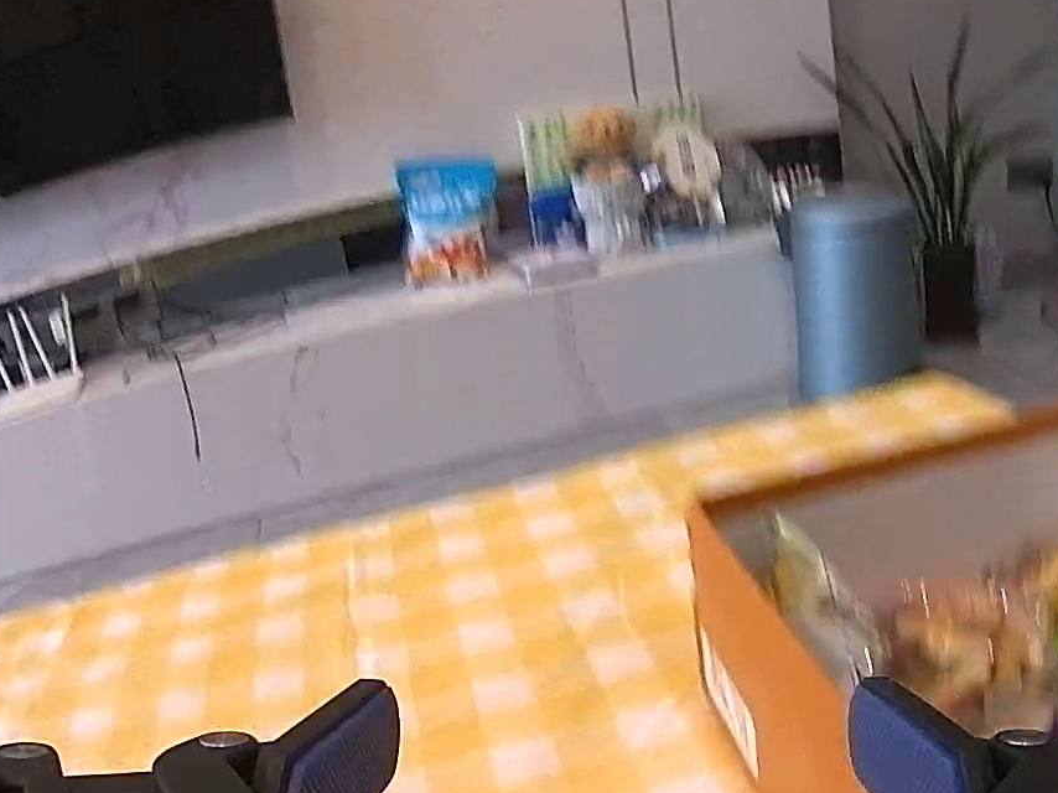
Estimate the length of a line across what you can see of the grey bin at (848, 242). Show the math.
Actual size ≈ 23.4 cm
Edge pixels: (795, 298), (917, 285)
Apparent size = √((917 - 795)² + (298 - 285)²) = 123 px
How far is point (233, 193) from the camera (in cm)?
163.3
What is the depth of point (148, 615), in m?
0.566
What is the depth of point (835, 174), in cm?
199.1
